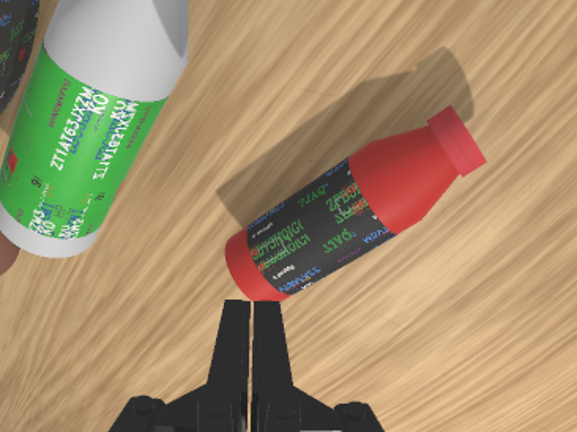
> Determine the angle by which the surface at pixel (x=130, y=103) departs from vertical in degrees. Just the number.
43
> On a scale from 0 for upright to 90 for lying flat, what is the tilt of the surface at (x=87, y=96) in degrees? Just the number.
75
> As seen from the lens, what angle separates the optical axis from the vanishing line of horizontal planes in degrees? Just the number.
60
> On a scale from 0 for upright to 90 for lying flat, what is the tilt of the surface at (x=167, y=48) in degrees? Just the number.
24
